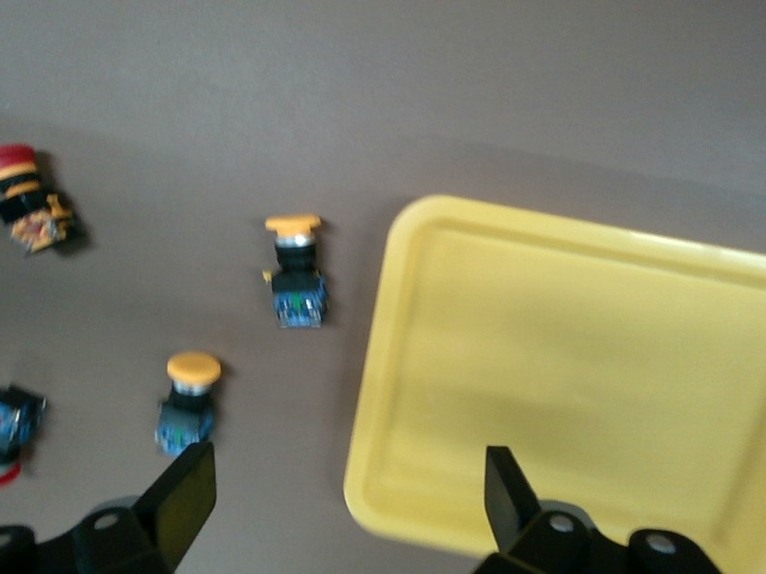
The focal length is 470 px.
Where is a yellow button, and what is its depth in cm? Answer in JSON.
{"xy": [195, 367], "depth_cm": 35.6}
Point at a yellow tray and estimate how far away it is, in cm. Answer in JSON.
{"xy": [600, 349], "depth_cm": 35.0}
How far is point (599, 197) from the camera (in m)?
0.328
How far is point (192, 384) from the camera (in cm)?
35.2
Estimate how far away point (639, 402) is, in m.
0.356
